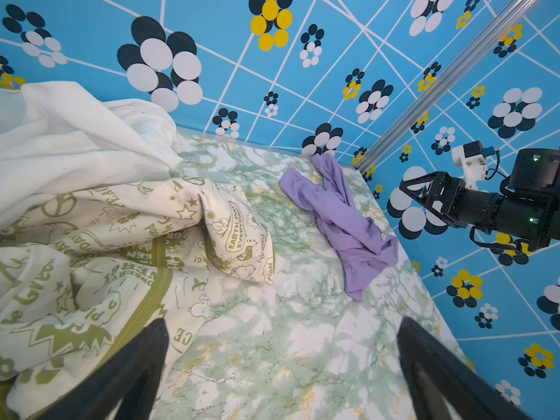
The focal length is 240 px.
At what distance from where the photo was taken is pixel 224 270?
39.5cm

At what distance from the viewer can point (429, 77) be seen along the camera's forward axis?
68.7 centimetres

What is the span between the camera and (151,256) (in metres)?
0.320

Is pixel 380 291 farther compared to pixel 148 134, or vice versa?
pixel 380 291

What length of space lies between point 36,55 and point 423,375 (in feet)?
2.071

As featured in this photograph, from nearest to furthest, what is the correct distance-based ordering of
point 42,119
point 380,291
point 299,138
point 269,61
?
point 42,119
point 269,61
point 380,291
point 299,138

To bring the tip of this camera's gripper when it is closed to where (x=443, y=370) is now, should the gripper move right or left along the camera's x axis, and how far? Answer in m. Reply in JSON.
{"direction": "right", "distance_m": 0.048}

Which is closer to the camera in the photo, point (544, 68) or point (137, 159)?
point (137, 159)

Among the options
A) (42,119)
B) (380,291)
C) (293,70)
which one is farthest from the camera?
(380,291)

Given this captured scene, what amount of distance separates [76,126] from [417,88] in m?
0.845

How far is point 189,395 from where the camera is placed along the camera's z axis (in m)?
0.309

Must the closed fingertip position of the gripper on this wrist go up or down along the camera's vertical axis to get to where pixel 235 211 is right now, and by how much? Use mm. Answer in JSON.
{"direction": "up", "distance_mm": 44}

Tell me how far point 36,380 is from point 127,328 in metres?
0.056

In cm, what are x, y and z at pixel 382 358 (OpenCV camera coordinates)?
(20.7, 27.8, 49.0)

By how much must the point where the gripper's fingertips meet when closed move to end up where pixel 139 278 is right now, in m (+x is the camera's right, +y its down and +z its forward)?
(-0.134, 0.015, 0.133)

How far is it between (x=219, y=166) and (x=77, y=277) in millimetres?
354

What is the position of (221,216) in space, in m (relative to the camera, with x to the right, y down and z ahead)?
(-0.081, 0.007, 0.330)

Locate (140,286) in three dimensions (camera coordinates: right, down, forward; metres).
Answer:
(-0.132, 0.067, 0.227)

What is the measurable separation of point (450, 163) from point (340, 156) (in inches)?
13.28

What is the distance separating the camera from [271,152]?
0.683 m

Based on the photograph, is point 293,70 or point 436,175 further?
point 293,70

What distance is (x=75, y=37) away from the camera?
386mm

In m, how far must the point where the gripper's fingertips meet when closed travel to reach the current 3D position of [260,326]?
0.333

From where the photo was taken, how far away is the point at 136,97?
49.1 cm

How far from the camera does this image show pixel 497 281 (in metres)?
0.615

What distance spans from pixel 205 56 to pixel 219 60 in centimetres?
2.8

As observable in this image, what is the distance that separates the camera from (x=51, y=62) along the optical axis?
402 mm
